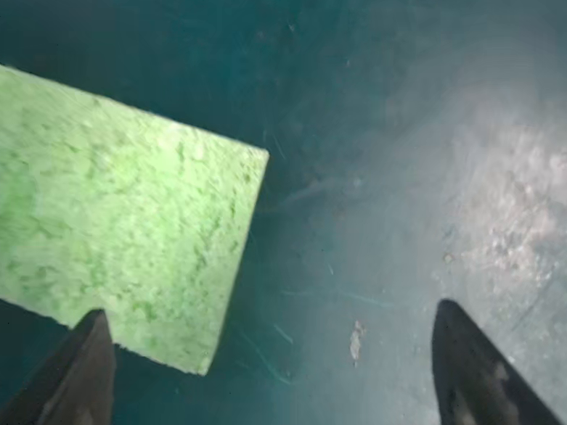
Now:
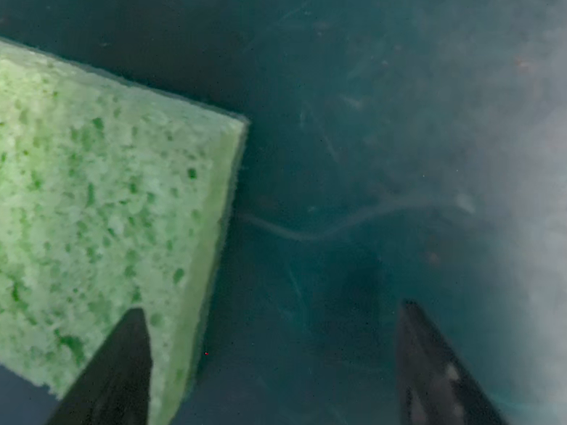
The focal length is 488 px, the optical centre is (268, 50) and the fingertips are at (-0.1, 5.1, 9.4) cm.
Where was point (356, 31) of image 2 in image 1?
[299, 83]
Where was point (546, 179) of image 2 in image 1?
[399, 170]
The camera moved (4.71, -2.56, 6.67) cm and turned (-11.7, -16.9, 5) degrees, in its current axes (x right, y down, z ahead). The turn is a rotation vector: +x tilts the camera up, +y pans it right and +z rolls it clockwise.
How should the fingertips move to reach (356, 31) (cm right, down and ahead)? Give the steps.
Match in image 1: (299, 83)
Lens distortion: small
Corrected for the turn = (299, 83) rotated by (11.7, 16.9, -5) degrees = (450, -29)
Parallax in x = 450 - 356 = 94 px
Pixels from centre = 450 - 268 = 182 px
Depth = (focal length × move right - pixels from centre × move ahead) / parallax = (488 × 4.71 - 182 × 6.67) / 94 = (2298.48 - 1213.94) / 94 = 1084.54 / 94 = 11.5 cm
Right of the camera = (x - centre x) × depth / focal length = (356 - 268) × 11.5 / 488 = 2.1 cm
Down from the camera = (y - centre y) × depth / focal length = (31 - 50) × 11.5 / 488 = -0.4 cm
Offset = (right, down, depth) - fingertips = (2.1, -0.4, 11.5) - (-0.1, 5.1, 9.4) = (2.2, -5.5, 2.1) cm
Would the fingertips close on that exact spot? no
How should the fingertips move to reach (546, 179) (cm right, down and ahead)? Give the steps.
Match in image 1: (399, 170)
Lens distortion: small
Corrected for the turn = (399, 170) rotated by (11.7, 16.9, -5) degrees = (573, 57)
Parallax in y = 57 - 179 = -122 px
Pixels from centre = 57 - 50 = 7 px
Depth = (focal length × move down - pixels from centre × move ahead) / parallax = (488 × (-2.56) - 7 × 6.67) / (-122) = (-1249.28 - 46.69) / (-122) = -1295.97 / (-122) = 10.6 cm
Right of the camera ≈ 6.0 cm
Down from the camera ≈ 2.6 cm
Offset = (right, down, depth) - fingertips = (6.0, 2.6, 10.6) - (-0.1, 5.1, 9.4) = (6.1, -2.5, 1.2) cm
Would the fingertips close on that exact spot? no
